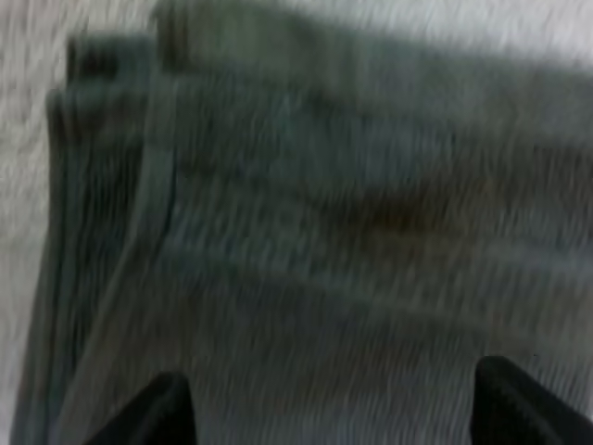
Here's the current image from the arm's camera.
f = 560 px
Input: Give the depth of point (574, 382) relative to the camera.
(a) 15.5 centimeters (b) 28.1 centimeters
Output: (a)
